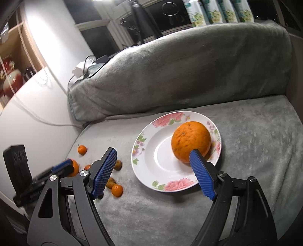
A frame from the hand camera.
[request] Would the spot at (98, 151) be farther from the viewpoint than the flowered white plate seen at (143, 138)?
[reply] yes
[request] Would the thick grey cushion seen at (180, 75) be farther from the viewpoint than the stemmed mandarin seen at (82, 149)?
[reply] no
[request] Would the spot at (103, 98) be farther from the viewpoint than the spot at (221, 163)?
[reply] yes
